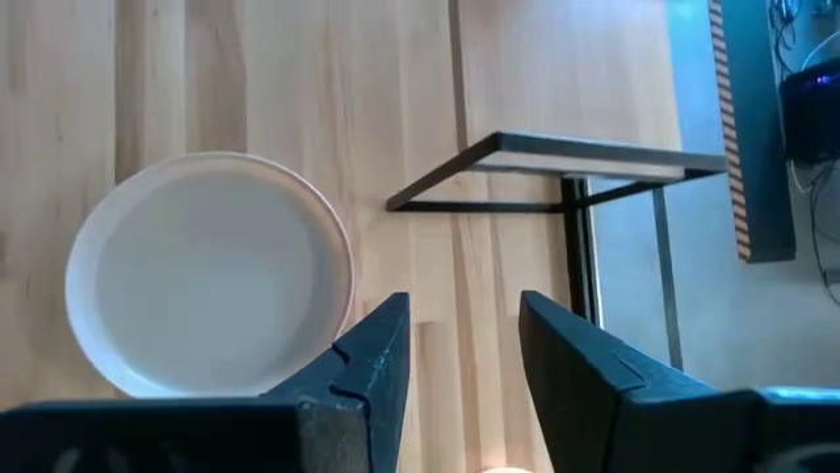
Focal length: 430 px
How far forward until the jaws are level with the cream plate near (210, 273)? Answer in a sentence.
In the gripper's forward direction, the gap from the tips to the cream plate near (210, 273) measures 192 millimeters.

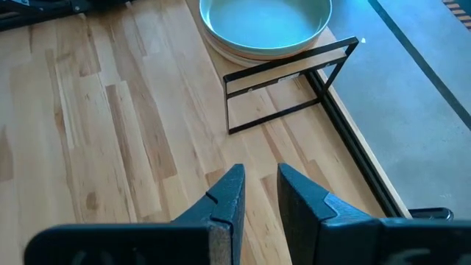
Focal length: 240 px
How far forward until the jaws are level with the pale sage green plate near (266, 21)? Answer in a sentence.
In the gripper's forward direction, the gap from the tips to the pale sage green plate near (266, 21) measures 284 millimeters.

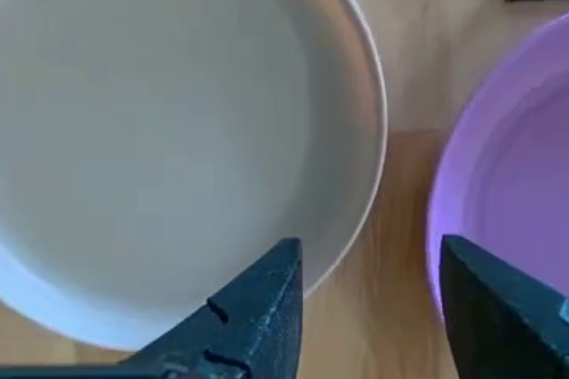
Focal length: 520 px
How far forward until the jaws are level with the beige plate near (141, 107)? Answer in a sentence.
In the gripper's forward direction, the gap from the tips to the beige plate near (141, 107) measures 120 millimeters.

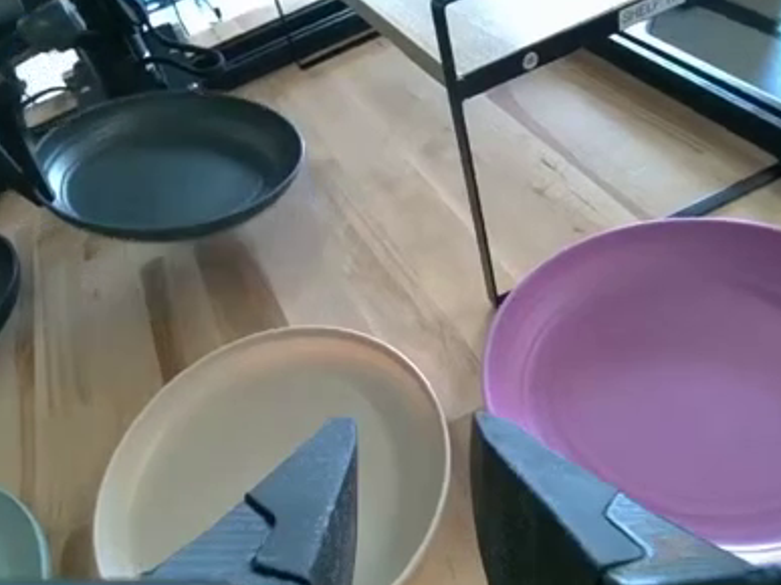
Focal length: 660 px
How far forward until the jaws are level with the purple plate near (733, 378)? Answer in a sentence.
In the gripper's forward direction, the gap from the tips to the purple plate near (733, 378) measures 189 millimeters.

